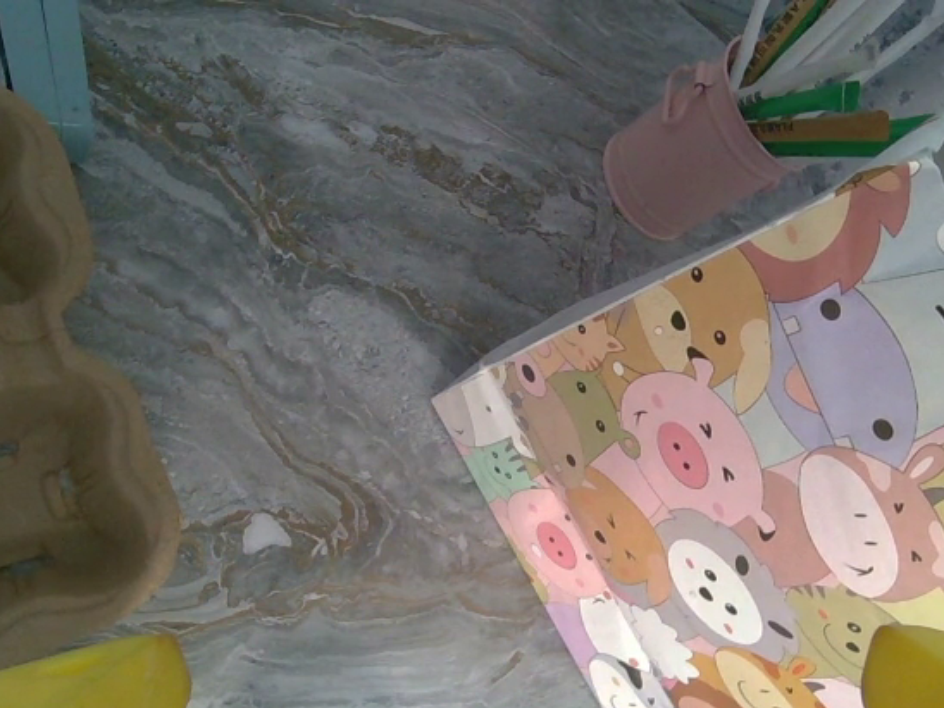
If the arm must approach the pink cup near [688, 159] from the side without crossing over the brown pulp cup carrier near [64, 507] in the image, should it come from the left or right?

right

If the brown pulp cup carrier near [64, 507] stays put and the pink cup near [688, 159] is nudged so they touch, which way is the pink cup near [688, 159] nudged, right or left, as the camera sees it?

left

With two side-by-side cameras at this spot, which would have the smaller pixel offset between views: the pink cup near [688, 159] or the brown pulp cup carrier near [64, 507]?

the pink cup

